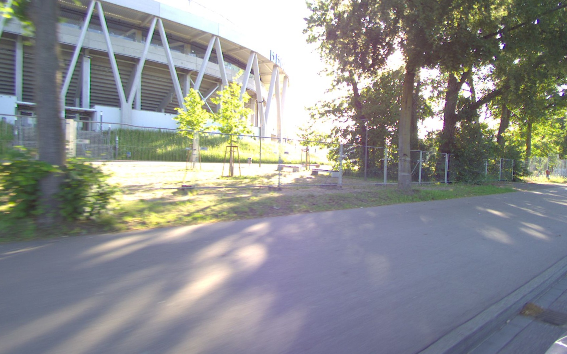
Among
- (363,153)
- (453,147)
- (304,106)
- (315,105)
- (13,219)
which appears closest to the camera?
(13,219)

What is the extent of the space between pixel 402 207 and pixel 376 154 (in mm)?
17959

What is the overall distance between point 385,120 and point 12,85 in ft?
192

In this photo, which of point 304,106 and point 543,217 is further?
point 304,106

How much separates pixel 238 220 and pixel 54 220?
3150mm

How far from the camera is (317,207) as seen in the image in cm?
928

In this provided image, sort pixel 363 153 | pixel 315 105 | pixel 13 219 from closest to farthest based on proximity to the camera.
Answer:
pixel 13 219 → pixel 363 153 → pixel 315 105

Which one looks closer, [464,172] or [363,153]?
[464,172]

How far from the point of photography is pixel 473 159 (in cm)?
2454

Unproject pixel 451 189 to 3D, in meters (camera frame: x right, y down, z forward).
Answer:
(7.91, 0.58, 16.51)

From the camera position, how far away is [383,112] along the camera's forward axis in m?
28.6

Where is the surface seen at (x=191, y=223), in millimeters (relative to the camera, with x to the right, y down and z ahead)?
(-1743, 852, 6656)

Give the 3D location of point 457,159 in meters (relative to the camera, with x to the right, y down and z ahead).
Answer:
(11.63, -1.15, 23.35)

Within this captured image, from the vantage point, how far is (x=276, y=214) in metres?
8.16

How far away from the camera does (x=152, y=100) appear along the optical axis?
224ft

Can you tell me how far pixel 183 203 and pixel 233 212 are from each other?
1.24m

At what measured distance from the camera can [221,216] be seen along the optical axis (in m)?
7.47

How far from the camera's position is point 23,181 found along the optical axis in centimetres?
537

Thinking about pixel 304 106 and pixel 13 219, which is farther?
pixel 304 106

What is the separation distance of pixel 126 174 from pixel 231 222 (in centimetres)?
1308

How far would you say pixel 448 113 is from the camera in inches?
953

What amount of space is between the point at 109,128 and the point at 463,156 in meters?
40.7

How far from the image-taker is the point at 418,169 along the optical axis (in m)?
22.9
